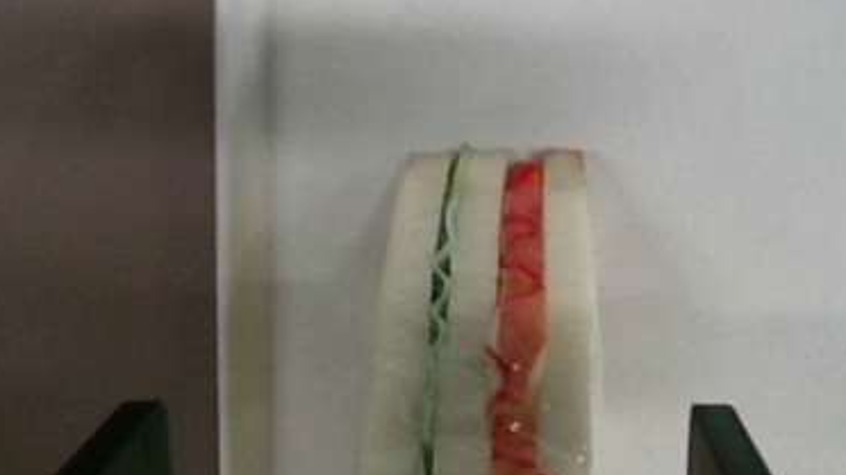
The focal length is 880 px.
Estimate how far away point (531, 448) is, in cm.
17.7
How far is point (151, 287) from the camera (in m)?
0.252
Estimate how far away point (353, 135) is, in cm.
24.0
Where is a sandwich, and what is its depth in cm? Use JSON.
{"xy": [476, 421], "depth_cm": 18.1}
